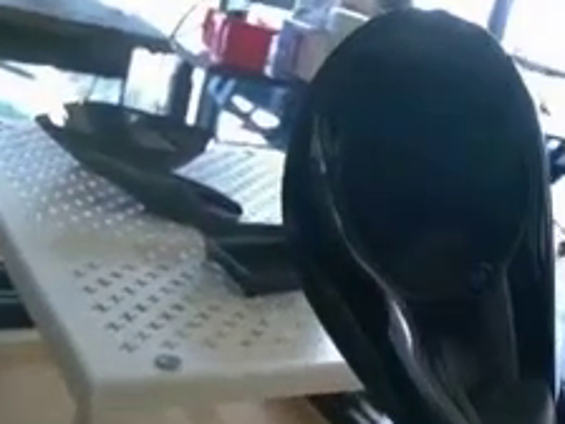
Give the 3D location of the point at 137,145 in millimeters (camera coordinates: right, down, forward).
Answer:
(-80, -38, 516)

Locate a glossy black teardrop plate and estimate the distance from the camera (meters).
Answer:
[419, 145], 0.134 meters

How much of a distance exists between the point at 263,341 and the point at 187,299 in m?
0.04

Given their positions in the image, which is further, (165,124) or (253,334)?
(165,124)

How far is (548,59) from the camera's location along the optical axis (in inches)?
171.39

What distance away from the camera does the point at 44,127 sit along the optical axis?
522mm

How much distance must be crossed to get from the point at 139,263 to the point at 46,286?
48 millimetres

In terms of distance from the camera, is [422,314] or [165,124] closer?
[422,314]

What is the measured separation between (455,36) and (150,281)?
0.27 meters

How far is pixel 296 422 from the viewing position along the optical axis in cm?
58.3

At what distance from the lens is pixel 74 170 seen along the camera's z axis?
1.658 feet

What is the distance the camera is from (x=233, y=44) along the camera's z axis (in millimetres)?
2317

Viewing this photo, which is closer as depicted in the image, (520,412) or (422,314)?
(520,412)

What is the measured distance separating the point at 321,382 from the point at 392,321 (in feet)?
0.71

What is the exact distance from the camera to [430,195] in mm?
131

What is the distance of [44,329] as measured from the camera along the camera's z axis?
1.115 ft

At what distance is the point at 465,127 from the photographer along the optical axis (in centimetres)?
13.0

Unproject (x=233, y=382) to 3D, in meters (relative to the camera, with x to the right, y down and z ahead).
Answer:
(-0.017, 0.064, 0.318)
